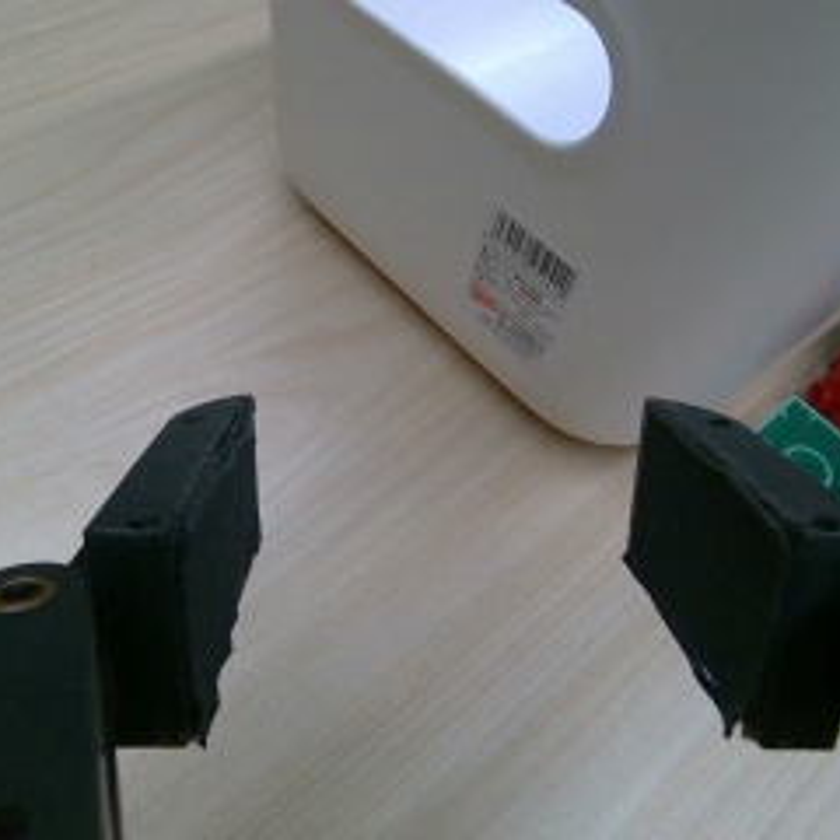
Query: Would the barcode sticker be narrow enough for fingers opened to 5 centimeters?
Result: yes
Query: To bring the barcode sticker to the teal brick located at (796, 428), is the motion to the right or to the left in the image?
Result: right
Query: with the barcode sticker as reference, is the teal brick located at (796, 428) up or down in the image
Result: down
